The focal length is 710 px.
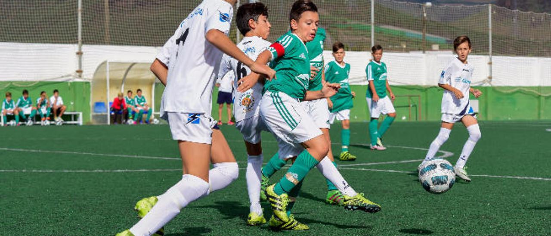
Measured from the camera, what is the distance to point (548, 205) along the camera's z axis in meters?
6.07

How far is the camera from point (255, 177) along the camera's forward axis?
557 cm

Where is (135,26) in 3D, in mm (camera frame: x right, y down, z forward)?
(-5986, -3920, 30531)

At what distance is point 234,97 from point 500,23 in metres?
31.8

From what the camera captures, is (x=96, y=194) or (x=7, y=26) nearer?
(x=96, y=194)

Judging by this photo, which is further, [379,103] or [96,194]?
[379,103]

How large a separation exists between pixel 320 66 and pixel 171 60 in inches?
106

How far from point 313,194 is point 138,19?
2549 cm

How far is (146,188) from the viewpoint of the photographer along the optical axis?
750cm

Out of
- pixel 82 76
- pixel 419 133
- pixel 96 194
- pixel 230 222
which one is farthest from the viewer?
pixel 82 76

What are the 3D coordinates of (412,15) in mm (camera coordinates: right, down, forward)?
(6577, -4920, 34281)

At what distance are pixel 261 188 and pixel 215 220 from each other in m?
0.96

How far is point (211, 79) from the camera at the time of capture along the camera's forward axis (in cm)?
411

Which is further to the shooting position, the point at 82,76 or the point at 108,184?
the point at 82,76

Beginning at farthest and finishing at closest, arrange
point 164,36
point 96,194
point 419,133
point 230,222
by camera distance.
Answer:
point 164,36, point 419,133, point 96,194, point 230,222

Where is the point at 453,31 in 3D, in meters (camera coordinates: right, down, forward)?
(9.16, -4.46, 36.66)

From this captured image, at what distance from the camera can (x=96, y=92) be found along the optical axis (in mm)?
26719

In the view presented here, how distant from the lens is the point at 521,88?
3388 centimetres

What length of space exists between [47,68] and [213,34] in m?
24.2

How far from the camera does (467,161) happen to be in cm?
1059

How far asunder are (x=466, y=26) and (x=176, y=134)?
108ft

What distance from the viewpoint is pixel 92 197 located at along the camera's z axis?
6797 mm

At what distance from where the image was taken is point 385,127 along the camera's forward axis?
13.6 metres
